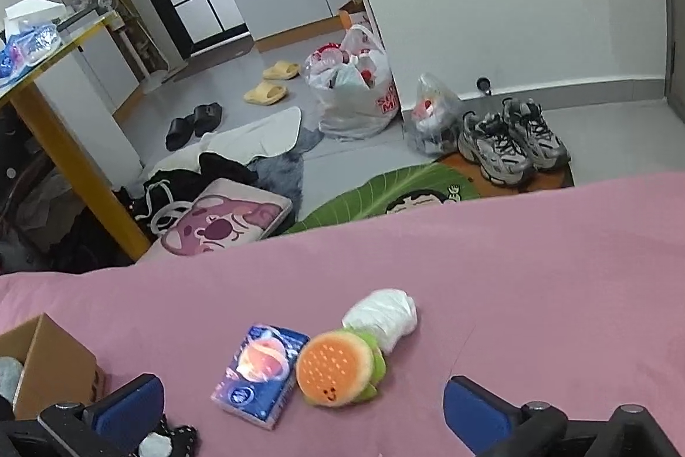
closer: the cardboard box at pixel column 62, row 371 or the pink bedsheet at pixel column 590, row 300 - The pink bedsheet
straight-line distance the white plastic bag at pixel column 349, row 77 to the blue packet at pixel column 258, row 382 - 106.2 cm
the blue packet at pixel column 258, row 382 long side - 7.2 cm
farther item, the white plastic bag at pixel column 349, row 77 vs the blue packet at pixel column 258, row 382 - The white plastic bag
